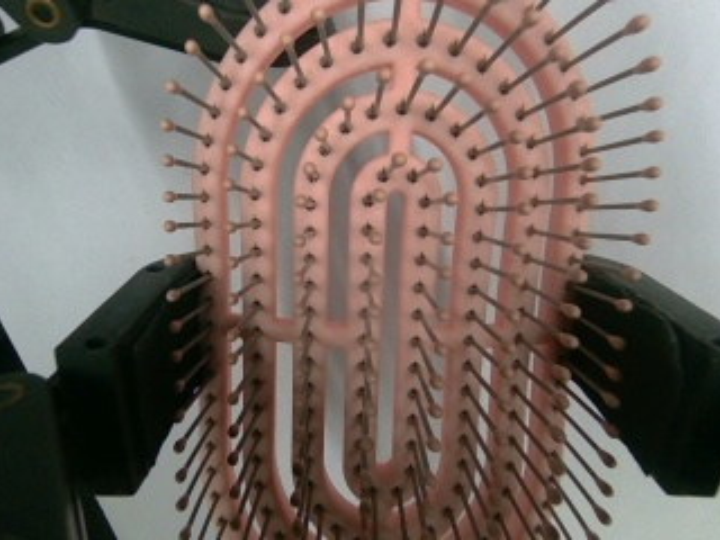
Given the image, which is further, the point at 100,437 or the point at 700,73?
the point at 700,73

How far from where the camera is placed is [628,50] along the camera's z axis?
131 mm

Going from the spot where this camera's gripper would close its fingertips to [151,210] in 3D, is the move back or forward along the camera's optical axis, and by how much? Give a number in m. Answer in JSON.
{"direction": "forward", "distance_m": 0.025}

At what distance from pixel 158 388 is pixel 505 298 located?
0.058 meters

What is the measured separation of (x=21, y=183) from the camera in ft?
0.444

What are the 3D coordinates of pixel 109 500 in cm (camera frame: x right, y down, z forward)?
(-8.1, 7.5, 15.5)

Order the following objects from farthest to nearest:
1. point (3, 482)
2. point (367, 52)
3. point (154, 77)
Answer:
point (154, 77) → point (367, 52) → point (3, 482)

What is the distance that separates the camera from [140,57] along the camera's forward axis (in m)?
0.129

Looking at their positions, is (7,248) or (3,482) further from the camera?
(7,248)

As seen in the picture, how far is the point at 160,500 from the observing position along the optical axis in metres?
0.155

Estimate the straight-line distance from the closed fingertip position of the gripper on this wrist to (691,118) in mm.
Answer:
99

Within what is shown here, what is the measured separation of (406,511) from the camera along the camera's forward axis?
0.091m

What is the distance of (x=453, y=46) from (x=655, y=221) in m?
0.097

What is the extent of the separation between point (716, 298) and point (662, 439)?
0.321ft

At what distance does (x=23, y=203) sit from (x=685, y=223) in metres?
0.188

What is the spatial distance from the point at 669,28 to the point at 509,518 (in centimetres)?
12.8

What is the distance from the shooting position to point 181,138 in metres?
0.133

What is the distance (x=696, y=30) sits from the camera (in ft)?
0.427

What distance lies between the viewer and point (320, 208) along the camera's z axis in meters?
0.082

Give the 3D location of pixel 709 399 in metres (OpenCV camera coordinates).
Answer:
(0.045, 0.017, 0.064)

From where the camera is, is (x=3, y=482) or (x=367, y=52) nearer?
(x=3, y=482)

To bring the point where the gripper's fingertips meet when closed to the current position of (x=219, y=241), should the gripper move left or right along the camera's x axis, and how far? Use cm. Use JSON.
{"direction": "left", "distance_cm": 2.9}

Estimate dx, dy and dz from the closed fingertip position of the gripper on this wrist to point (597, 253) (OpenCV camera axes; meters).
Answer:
(0.062, -0.011, 0.028)

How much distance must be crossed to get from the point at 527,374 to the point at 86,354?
68 mm

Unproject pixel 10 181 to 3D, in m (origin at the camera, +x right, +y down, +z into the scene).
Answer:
(-0.100, -0.025, 0.135)

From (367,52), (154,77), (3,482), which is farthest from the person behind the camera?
(154,77)

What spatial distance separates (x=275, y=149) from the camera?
0.079 meters
